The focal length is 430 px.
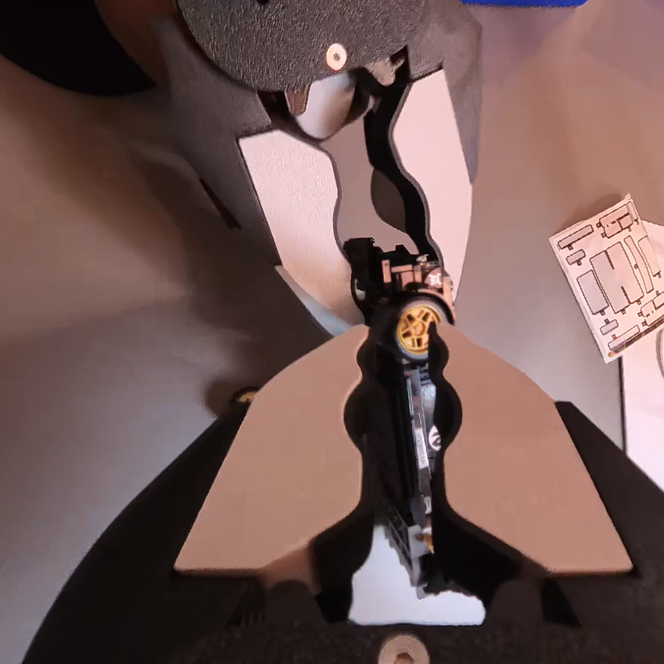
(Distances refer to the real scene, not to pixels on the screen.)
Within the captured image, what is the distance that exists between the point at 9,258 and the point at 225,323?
0.090 metres

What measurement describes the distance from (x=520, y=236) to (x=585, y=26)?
216mm

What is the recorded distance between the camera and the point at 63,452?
0.689 ft

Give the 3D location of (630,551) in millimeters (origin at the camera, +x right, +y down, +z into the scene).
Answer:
(45, 33, 56)

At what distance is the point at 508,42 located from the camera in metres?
0.326

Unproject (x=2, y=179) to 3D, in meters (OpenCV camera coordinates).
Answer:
(-0.140, -0.065, 0.223)

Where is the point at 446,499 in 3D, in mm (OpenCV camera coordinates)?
(20, 28, 69)

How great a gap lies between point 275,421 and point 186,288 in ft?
0.524

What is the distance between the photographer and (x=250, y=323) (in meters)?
0.241

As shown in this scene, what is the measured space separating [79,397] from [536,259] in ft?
0.948

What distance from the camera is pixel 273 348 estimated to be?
9.52 inches

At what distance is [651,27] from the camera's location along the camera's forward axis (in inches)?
15.21

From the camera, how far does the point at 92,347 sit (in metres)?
0.220

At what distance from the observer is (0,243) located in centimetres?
21.8

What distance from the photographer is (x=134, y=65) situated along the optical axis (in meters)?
0.240

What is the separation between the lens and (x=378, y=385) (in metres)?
0.177
